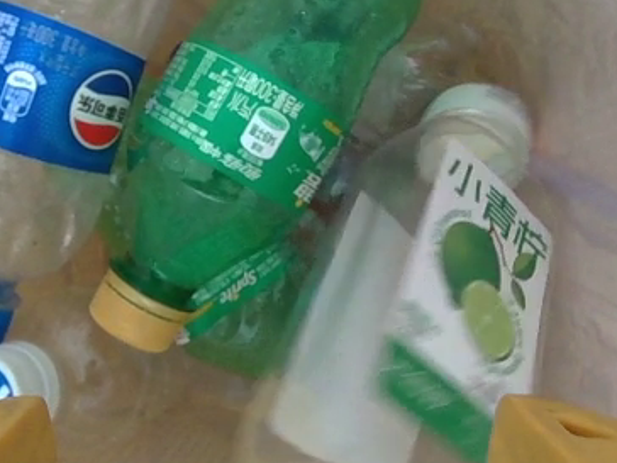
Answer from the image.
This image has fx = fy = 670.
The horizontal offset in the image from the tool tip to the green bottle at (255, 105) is 6 mm to the left.
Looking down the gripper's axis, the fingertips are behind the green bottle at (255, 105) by 116 mm.
